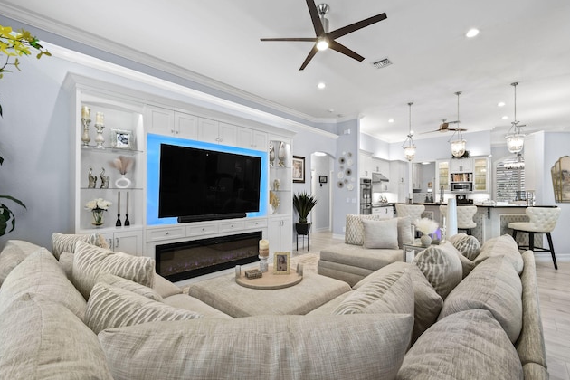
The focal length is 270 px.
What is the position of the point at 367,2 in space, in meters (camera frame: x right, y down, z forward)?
(0.83, -1.88, 2.68)

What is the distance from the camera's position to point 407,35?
10.7 ft

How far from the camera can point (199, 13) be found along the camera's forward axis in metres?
2.85

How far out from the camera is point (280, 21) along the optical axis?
3.02 metres

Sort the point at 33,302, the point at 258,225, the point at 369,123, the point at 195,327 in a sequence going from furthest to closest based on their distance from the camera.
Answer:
the point at 369,123 → the point at 258,225 → the point at 33,302 → the point at 195,327

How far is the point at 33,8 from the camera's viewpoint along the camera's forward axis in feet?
9.21

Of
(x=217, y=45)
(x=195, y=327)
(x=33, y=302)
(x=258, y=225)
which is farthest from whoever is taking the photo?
(x=258, y=225)

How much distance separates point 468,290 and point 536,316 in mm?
267

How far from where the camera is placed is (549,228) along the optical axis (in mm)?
4438

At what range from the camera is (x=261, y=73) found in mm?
4300

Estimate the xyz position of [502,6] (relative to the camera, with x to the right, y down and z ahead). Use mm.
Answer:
(2229, -1876, 2735)

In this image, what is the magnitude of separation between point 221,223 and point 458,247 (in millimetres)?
3063

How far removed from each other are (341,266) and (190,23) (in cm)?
341

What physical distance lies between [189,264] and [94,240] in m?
1.89

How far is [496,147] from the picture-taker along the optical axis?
944 centimetres

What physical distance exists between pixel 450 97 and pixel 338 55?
2992mm

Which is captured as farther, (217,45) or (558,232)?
(558,232)

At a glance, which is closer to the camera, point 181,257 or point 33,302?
point 33,302

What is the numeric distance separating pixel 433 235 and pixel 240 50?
3594mm

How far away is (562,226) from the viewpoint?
5.00 m

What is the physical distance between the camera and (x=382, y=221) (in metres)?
3.76

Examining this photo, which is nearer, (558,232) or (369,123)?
(558,232)

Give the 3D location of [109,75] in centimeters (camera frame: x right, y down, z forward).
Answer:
(-226, -147, 347)
